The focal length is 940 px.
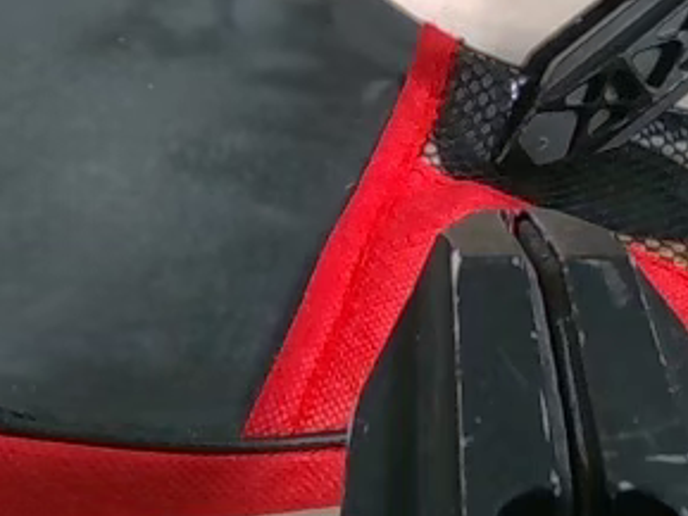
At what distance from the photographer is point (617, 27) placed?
0.197 meters

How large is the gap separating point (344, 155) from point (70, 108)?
65 mm

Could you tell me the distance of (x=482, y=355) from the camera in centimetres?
6.8

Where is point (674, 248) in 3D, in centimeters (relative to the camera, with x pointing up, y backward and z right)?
(0.2, -21.6, 7.8)

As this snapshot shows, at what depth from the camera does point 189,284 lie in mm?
208

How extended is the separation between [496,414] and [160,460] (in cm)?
11.6

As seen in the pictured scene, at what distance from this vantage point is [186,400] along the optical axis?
0.189m

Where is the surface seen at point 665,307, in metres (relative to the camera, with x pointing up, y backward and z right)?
(-0.004, -0.074, 0.026)

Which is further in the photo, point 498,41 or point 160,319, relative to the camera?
point 498,41

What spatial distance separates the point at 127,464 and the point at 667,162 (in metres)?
0.144

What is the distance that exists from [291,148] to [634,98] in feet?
0.267

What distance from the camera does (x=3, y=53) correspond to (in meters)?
0.230

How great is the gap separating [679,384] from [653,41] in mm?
148

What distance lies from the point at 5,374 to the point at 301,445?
0.059 metres

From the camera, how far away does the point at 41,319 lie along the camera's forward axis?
0.199 meters

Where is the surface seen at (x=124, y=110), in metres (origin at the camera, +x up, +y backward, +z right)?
(0.035, -0.226, -0.051)

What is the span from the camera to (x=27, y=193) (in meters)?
0.213

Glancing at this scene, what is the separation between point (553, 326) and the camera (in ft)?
0.239

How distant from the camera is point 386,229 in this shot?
0.218 m
